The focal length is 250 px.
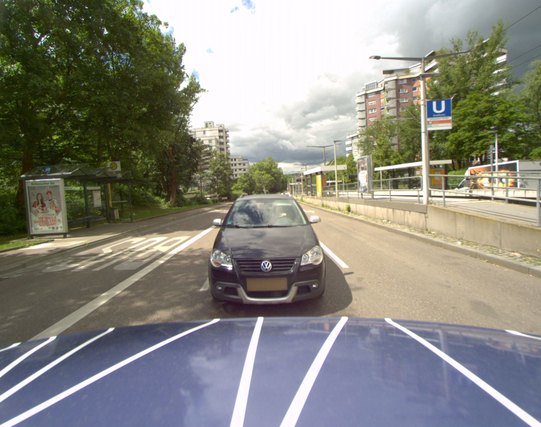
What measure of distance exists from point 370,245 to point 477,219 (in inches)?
100.0

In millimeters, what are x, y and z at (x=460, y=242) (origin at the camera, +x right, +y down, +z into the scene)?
(4760, 709, 6538)

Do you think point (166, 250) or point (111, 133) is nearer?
point (166, 250)

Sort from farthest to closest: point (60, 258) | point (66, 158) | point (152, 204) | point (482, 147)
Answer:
1. point (482, 147)
2. point (152, 204)
3. point (66, 158)
4. point (60, 258)

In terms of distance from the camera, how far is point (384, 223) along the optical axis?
412 inches

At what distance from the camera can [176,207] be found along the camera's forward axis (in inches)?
1082

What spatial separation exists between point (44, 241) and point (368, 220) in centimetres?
1361

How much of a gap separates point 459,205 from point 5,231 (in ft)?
58.5

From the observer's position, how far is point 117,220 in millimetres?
13841

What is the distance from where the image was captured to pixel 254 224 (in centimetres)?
513

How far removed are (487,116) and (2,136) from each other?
50107 mm

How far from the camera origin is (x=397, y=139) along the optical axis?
246ft

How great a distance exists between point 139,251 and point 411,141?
2068 inches

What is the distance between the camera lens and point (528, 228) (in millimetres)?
5257

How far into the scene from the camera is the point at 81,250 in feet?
24.1

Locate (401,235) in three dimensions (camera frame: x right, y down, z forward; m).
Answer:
(4.17, 0.68, 8.22)

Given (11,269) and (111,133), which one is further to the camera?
(111,133)

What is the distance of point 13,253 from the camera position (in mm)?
7150

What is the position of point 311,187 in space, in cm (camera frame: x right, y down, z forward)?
(460, -301, 2849)

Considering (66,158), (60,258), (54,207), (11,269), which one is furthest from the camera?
(66,158)

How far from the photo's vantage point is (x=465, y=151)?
4574 centimetres

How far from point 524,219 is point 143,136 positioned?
15.8 meters

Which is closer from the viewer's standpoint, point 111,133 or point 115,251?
point 115,251
